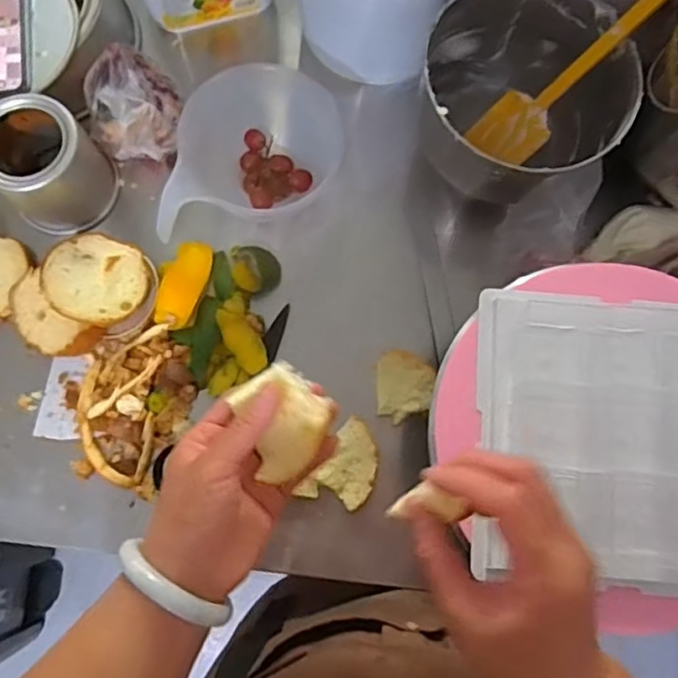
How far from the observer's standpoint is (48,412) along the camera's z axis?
0.625 metres

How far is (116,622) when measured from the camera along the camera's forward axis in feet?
1.176

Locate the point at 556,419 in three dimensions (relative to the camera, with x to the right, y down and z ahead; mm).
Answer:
(170, 63, 484)

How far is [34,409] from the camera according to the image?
624 millimetres

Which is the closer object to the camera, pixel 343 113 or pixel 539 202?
pixel 539 202

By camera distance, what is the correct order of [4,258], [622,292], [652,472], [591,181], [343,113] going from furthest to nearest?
[343,113], [4,258], [591,181], [622,292], [652,472]

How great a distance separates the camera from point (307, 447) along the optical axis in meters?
0.395

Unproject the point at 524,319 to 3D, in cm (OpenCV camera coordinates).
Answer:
(15.3, -1.6, 50.6)

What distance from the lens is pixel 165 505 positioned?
367 millimetres

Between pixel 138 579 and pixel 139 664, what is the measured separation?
0.045 metres

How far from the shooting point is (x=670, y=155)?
589 millimetres

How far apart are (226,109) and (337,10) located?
0.178m

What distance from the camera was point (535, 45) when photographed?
2.143ft

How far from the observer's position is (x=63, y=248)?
615 millimetres

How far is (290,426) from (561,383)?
0.230 meters

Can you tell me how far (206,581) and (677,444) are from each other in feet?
1.159

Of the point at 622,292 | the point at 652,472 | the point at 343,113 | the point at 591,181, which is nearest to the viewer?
the point at 652,472

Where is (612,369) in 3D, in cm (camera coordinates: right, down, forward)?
(21.9, 2.4, 49.2)

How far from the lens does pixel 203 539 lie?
359mm

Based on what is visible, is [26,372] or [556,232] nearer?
[556,232]

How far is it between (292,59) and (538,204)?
1.390 feet

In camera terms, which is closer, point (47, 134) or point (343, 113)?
point (47, 134)

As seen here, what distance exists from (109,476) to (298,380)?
31.3 cm
